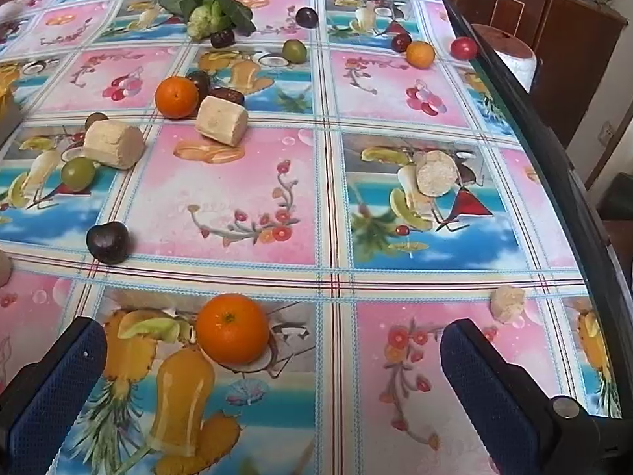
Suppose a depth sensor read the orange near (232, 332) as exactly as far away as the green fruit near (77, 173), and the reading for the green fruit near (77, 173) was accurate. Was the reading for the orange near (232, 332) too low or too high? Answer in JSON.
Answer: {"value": "too high"}
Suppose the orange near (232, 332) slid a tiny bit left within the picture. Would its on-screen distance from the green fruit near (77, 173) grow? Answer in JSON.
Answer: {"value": "no"}
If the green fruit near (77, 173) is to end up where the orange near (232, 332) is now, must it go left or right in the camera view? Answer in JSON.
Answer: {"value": "right"}
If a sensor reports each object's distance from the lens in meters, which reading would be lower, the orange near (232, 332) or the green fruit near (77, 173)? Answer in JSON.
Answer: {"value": "the orange"}
